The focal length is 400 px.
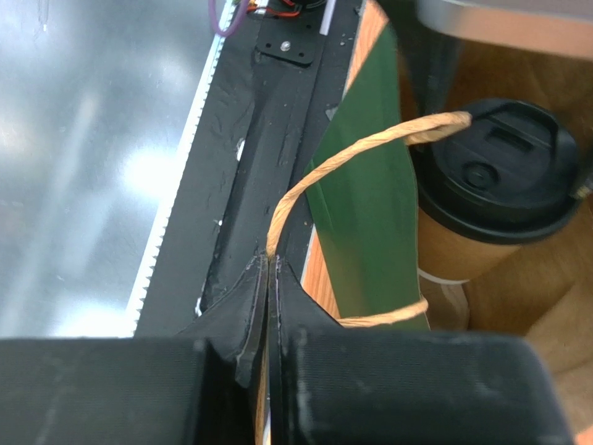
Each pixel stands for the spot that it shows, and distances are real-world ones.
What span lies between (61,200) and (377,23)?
43.0 centimetres

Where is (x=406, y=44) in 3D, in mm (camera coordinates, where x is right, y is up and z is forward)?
(43, 70, 159)

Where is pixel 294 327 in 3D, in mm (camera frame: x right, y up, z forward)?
(-1, -22, 83)

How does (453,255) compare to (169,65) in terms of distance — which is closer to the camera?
(453,255)

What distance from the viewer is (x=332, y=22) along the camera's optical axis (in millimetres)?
505

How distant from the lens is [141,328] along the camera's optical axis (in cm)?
38.8

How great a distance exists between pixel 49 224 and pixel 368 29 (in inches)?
17.20

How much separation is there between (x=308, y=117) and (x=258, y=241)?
162mm

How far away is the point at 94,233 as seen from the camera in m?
0.398

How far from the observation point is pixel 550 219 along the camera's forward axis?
0.660 feet

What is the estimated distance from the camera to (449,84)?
18.4 cm

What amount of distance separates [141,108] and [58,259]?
0.185 metres

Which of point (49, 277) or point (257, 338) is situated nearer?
point (257, 338)

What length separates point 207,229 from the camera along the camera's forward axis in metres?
0.417

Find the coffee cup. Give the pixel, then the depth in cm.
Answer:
[454, 248], 22.8 cm

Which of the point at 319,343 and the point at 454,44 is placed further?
the point at 454,44

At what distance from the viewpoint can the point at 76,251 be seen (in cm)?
39.1

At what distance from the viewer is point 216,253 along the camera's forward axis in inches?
16.36
